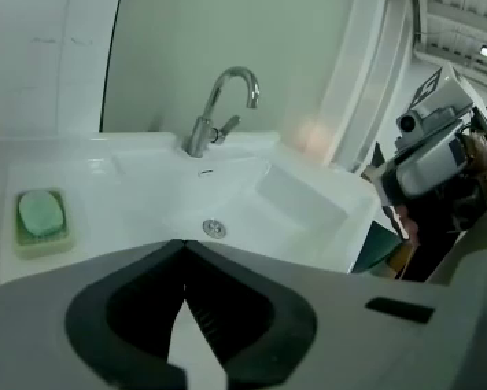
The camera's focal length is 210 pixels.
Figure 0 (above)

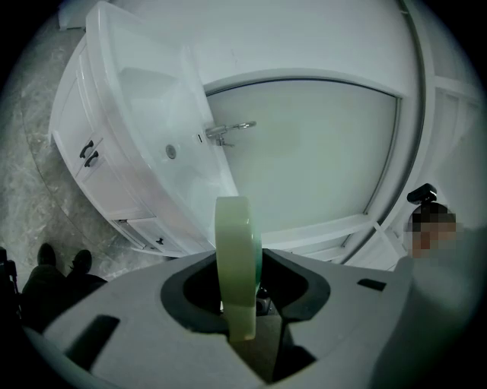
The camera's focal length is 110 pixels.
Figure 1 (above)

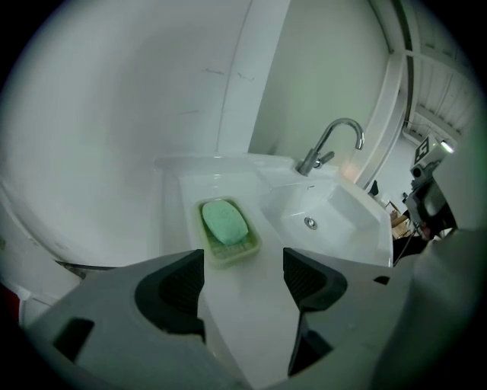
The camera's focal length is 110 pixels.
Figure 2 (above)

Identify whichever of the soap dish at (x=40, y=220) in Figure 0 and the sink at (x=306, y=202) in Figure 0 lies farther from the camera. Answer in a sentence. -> When the soap dish at (x=40, y=220) in Figure 0 and the sink at (x=306, y=202) in Figure 0 are compared by camera distance, the farther is the sink.
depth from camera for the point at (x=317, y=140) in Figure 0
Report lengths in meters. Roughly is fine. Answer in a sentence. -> From the lens, the point at (x=317, y=140) in Figure 0 is about 1.63 m away.
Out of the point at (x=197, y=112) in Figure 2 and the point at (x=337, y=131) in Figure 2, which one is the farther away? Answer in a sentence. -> Between the point at (x=337, y=131) in Figure 2 and the point at (x=197, y=112) in Figure 2, the one that lies farther from the camera is the point at (x=337, y=131) in Figure 2.
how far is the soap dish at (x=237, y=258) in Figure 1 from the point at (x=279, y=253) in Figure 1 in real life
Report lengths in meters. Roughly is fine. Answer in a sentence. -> The distance separating the point at (x=279, y=253) in Figure 1 and the soap dish at (x=237, y=258) in Figure 1 is roughly 0.04 m.
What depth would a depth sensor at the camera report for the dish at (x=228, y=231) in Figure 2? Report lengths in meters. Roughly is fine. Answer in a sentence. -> From the lens, the dish at (x=228, y=231) in Figure 2 is about 0.16 m away.
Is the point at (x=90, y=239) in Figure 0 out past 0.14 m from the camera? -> Yes.
